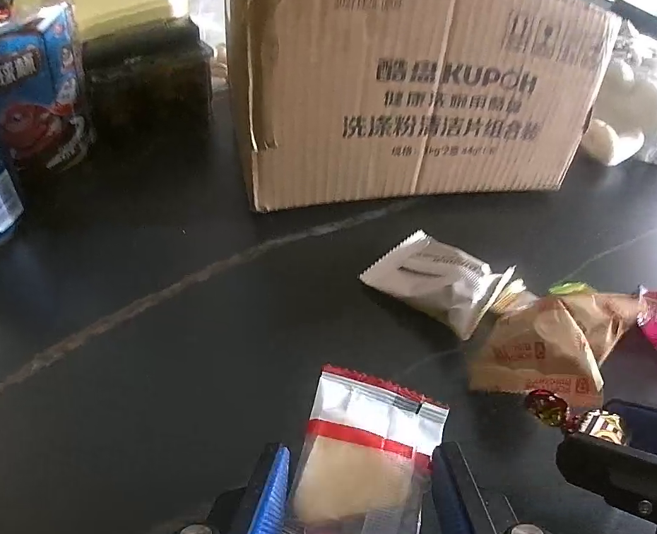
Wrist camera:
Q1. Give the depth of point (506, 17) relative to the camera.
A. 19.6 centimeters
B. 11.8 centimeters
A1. A.

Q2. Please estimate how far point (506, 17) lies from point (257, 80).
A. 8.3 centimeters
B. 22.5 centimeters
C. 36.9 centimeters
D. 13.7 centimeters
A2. D.

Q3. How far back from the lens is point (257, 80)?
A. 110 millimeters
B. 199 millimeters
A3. B.

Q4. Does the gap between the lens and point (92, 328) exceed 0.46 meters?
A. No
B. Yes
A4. A.

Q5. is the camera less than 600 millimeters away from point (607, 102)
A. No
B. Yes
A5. B.

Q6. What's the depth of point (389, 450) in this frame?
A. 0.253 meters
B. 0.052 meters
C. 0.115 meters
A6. C.

